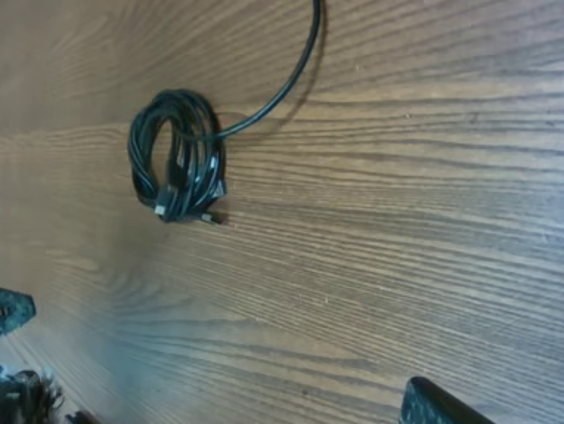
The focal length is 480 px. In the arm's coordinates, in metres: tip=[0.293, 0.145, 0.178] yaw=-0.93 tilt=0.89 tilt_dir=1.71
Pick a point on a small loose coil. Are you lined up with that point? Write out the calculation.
Small loose coil: at (179, 158)
Going straight down, the gripper lands at: (529, 289)
Error right in the image: about -0.251 m
Error up in the image: about 0.075 m
Image right, in the arm's axes = (cos(yaw), sin(yaw)) = (cos(-0.93), sin(-0.93)) = (0.598, -0.802)
Image up, in the arm's axes = (-sin(yaw), cos(yaw)) = (0.802, 0.598)
Move = error right * image right + error up * image up = -0.251 * (0.598, -0.802) + 0.075 * (0.802, 0.598) = (-0.090, 0.246) m
New position = tip + move = (0.293, 0.145) + (-0.090, 0.246) = (0.203, 0.391) m
Distance to move = sqrt((-0.090)^2 + 0.246^2) = 0.262 m
Lined up (within 0.02 m)? 0.262 >= 0.02, so no
